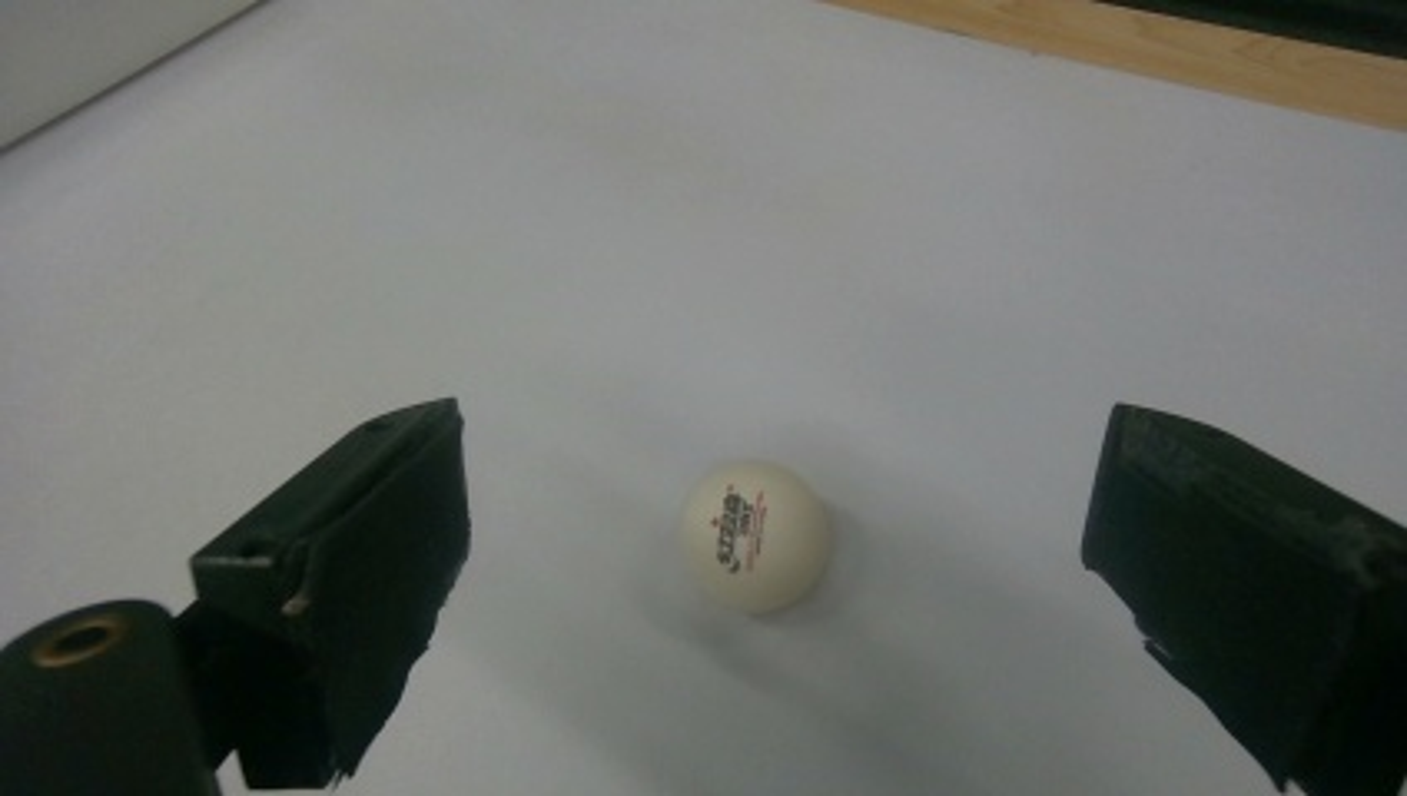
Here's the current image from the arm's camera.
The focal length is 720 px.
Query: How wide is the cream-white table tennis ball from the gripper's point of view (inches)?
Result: around 1.5 inches
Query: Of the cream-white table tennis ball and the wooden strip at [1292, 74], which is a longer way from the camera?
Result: the wooden strip
